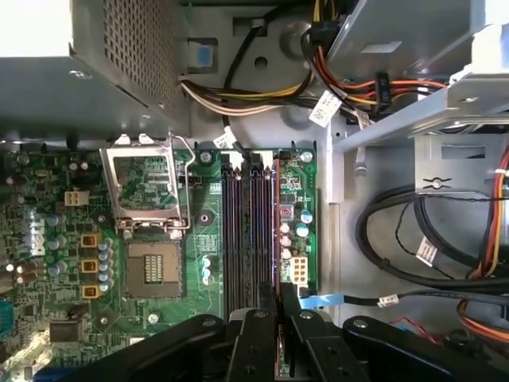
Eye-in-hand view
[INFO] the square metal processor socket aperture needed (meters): 0.039
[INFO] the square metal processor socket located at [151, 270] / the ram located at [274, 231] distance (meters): 0.094
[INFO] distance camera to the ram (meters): 0.219
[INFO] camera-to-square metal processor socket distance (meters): 0.227
